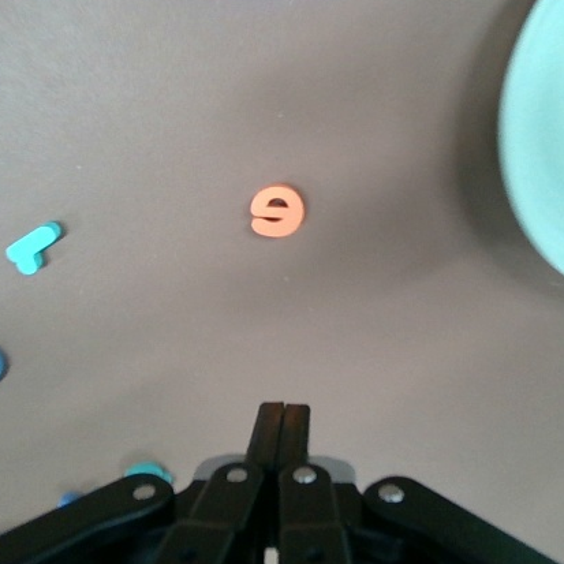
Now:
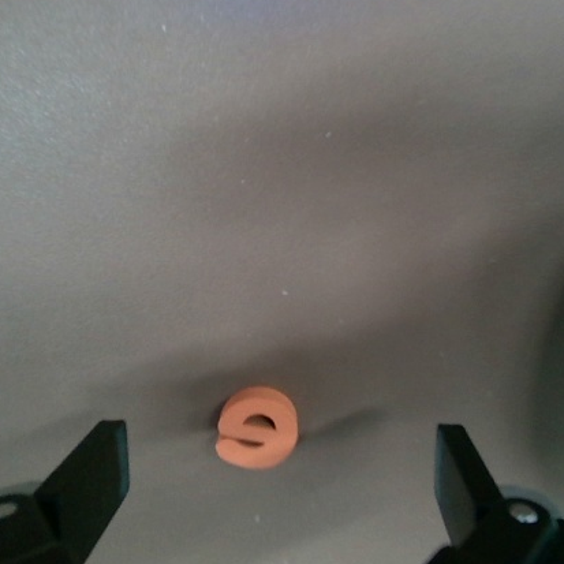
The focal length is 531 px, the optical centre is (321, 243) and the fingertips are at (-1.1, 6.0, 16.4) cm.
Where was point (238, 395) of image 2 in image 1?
[261, 189]
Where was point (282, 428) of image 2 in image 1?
[292, 206]
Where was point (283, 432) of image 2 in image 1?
[294, 209]
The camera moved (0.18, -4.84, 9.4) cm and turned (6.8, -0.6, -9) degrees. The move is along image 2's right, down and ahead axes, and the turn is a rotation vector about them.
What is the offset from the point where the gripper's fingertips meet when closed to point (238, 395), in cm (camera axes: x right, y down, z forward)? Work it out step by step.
Same point in image 1: (261, 189)
Lens distortion: small
With the camera's turn undone = (261, 189) rotated by (-6.8, 0.6, 9) degrees = (271, 244)
Shift in y = 244 - 395 = -151 px
Pixels from centre = 244 - 243 = 1 px
Depth = (focal length * move down - pixels from centre * move ahead) / shift = (531 * (-4.84) - 1 * 9.4) / (-151) = (-2570.04 - 9.4) / (-151) = -2579.44 / (-151) = 17.1 cm
Right of the camera = (x - centre x) * depth / focal length = (238 - 321) * 17.1 / 531 = -2.7 cm
Down from the camera = (y - centre y) * depth / focal length = (395 - 243) * 17.1 / 531 = 4.9 cm
Offset = (right, down, depth) - fingertips = (-2.7, 4.9, 17.1) - (-1.1, 6.0, 16.4) = (-1.6, -1.1, 0.7) cm
Between the fingers? maybe
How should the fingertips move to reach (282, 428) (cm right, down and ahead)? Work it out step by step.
Same point in image 1: (292, 206)
Lens distortion: small
With the camera's turn undone = (292, 206) rotated by (-6.8, 0.6, 9) degrees = (299, 265)
Shift in y = 265 - 428 = -163 px
Pixels from centre = 265 - 243 = 22 px
Depth = (focal length * move down - pixels from centre * move ahead) / shift = (531 * (-4.84) - 22 * 9.4) / (-163) = (-2570.04 - 206.8) / (-163) = -2776.84 / (-163) = 17.0 cm
Right of the camera = (x - centre x) * depth / focal length = (282 - 321) * 17.0 / 531 = -1.2 cm
Down from the camera = (y - centre y) * depth / focal length = (428 - 243) * 17.0 / 531 = 5.9 cm
Offset = (right, down, depth) - fingertips = (-1.2, 5.9, 17.0) - (-1.1, 6.0, 16.4) = (-0.1, -0.1, 0.6) cm
Between the fingers? maybe
